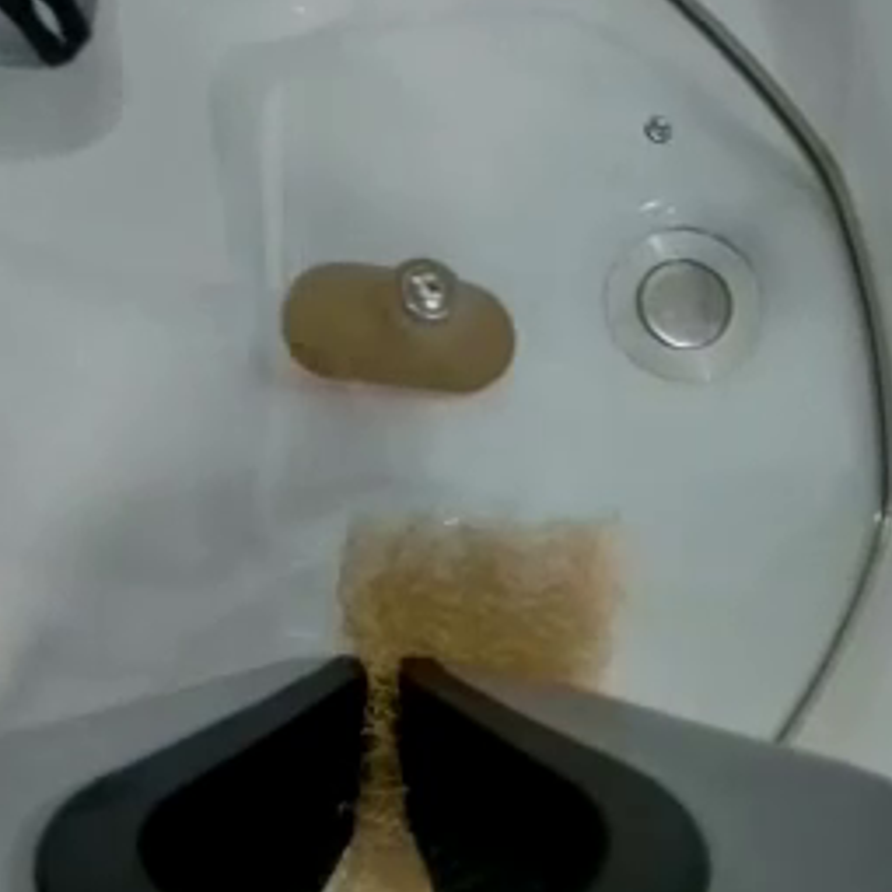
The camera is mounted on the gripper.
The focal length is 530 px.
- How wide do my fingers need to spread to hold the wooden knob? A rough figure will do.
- It measures about 36 millimetres.
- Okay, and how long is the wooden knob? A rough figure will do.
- That's around 70 millimetres.
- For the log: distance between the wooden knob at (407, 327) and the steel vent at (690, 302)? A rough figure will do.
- ~118 millimetres
